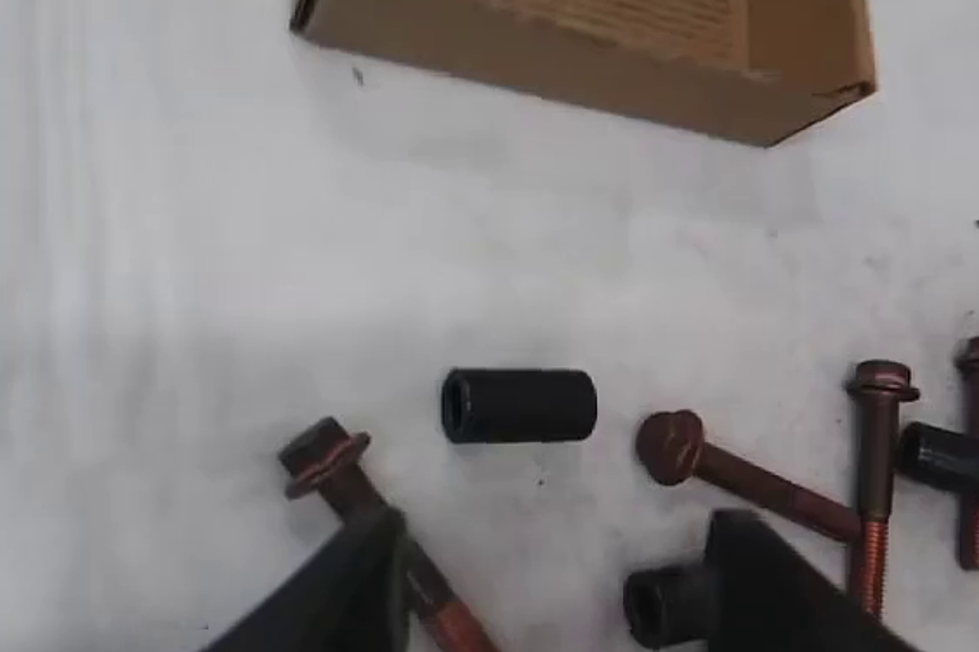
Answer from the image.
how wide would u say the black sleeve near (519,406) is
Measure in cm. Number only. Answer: 1.7
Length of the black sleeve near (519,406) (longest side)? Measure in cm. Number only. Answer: 3.7
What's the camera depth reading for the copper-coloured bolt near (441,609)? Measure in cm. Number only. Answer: 18.7
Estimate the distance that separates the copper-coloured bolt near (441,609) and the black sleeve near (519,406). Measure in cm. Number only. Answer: 4.8
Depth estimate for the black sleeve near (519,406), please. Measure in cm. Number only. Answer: 19.7
